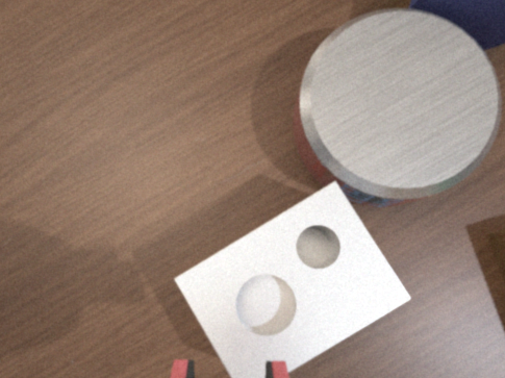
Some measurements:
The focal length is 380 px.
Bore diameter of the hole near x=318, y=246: 2 centimetres
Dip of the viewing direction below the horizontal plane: 80°
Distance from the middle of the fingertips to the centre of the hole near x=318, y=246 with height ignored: 5 centimetres
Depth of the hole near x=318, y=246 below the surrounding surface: 2 centimetres
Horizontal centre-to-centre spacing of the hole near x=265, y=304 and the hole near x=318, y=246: 3 centimetres
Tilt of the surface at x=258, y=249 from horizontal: 0°
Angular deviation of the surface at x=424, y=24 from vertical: 90°
